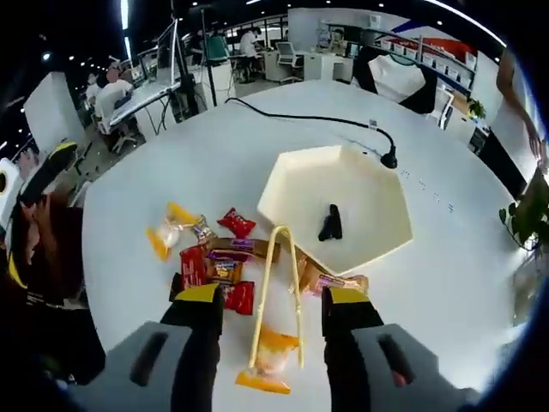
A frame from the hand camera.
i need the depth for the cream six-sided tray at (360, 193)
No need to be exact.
25 centimeters.
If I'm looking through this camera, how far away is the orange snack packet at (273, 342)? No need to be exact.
13 centimeters.
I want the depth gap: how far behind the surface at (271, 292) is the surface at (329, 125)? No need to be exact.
22 centimeters.
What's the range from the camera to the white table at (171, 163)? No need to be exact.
33 centimeters.
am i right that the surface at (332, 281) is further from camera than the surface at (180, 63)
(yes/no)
No.
